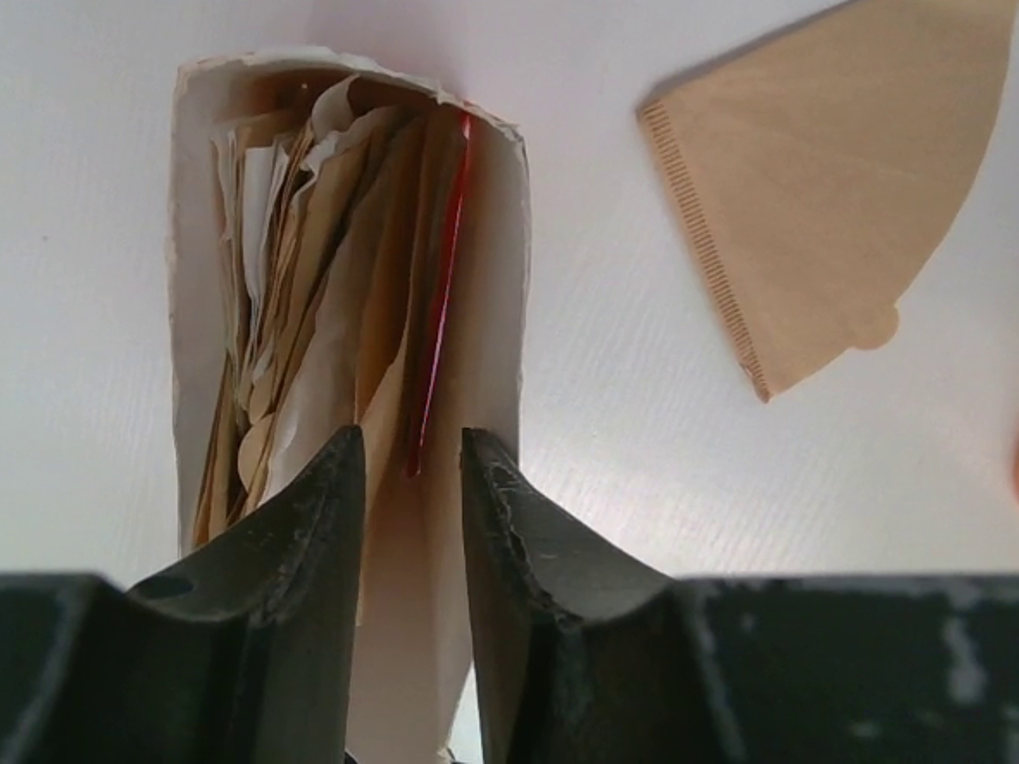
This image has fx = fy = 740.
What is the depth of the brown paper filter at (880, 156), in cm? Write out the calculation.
Actual span: about 8.7 cm
Endpoints: (817, 20), (927, 256)
Apparent span = sqrt((927 - 817)^2 + (256 - 20)^2) = 260 px
Distance from the camera = focal length * actual span / apparent span = 740 * 8.7 / 260 = 24.8 cm
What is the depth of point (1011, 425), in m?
0.27
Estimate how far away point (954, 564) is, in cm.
28.5
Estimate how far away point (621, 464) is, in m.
0.28
